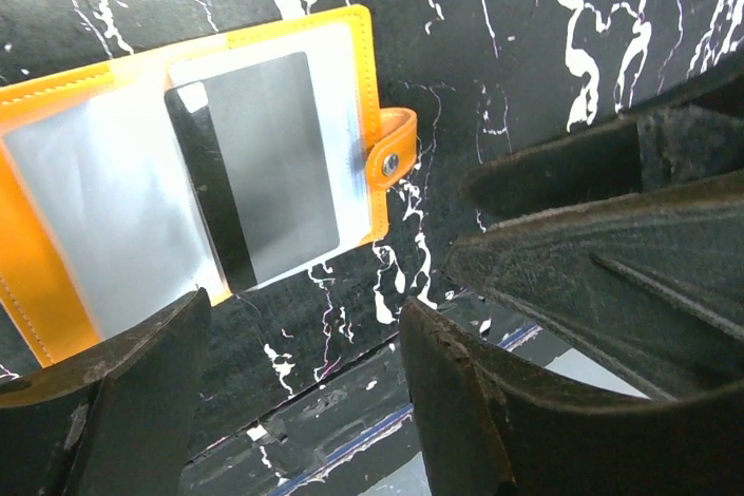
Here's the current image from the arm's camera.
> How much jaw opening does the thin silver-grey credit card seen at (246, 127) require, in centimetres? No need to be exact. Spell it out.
Five centimetres
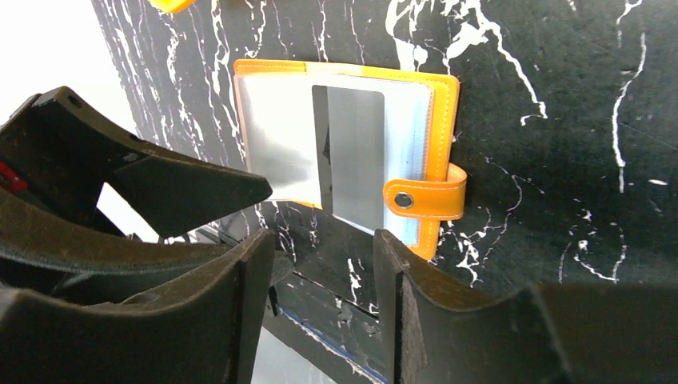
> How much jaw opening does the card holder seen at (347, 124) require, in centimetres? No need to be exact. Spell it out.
Ten centimetres
